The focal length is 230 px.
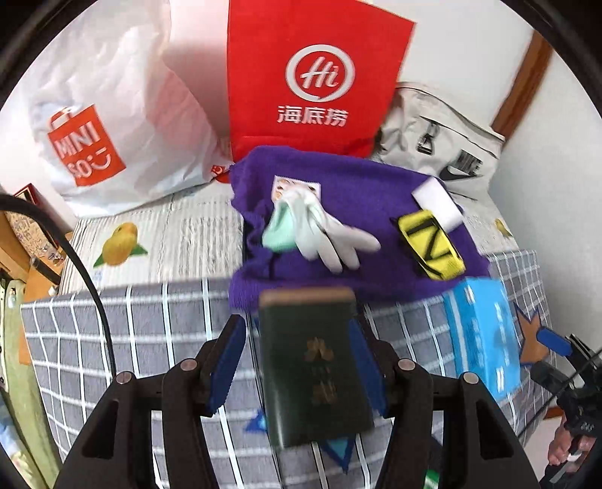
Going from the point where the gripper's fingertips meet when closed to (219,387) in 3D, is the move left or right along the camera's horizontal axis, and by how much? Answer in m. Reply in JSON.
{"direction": "left", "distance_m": 0.028}

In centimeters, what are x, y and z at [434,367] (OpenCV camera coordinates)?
(16.2, 12.5, 21.7)

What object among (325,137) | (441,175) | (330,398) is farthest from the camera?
(441,175)

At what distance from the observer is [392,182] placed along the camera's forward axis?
34.1 centimetres

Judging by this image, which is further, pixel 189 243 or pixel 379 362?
pixel 189 243

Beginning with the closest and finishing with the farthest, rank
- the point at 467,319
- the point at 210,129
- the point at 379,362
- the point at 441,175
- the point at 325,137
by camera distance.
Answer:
1. the point at 379,362
2. the point at 467,319
3. the point at 210,129
4. the point at 325,137
5. the point at 441,175

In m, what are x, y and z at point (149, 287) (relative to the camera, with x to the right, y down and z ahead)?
(-0.149, 0.027, 0.199)

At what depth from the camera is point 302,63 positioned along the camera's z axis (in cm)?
19.8

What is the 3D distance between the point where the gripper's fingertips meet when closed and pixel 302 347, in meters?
0.037

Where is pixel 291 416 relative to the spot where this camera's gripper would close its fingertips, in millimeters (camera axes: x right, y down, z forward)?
(-4, 70, 1)

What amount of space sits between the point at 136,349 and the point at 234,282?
0.129 metres

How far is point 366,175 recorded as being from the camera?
333mm

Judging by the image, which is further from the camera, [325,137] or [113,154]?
[325,137]

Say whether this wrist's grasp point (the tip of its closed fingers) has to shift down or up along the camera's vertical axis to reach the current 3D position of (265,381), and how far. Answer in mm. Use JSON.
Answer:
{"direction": "down", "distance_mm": 49}

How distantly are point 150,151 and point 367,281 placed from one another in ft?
0.910

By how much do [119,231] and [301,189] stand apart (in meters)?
0.244

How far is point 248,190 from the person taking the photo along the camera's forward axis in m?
0.256

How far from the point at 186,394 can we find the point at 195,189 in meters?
0.295

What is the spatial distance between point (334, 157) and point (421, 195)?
15.1cm

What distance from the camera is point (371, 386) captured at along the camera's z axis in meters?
0.076

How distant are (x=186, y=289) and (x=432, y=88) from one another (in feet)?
1.534

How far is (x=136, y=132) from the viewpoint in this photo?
155mm

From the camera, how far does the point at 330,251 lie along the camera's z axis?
0.735 feet

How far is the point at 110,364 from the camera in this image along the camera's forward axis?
161 mm

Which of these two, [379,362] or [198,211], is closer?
[379,362]

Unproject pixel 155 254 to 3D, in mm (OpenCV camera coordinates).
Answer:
(-167, -8, 236)

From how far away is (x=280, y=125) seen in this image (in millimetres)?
279
